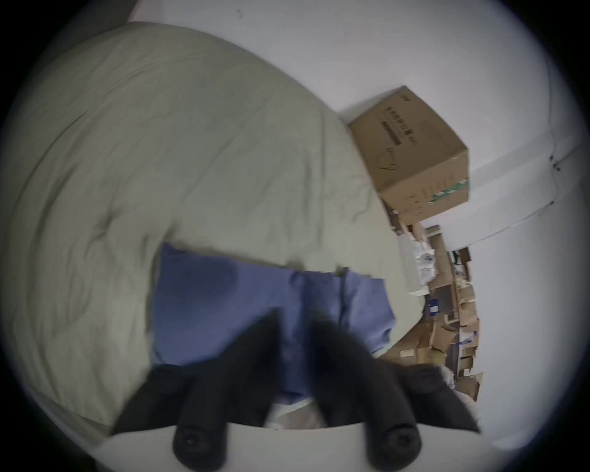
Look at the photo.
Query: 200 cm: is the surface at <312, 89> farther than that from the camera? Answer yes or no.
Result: no
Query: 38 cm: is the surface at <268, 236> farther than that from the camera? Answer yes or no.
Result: no
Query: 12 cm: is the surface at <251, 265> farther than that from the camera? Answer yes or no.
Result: yes
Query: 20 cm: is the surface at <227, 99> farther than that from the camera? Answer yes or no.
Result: yes
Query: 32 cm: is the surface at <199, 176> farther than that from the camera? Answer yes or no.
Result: no
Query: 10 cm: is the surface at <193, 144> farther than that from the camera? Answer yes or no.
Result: yes
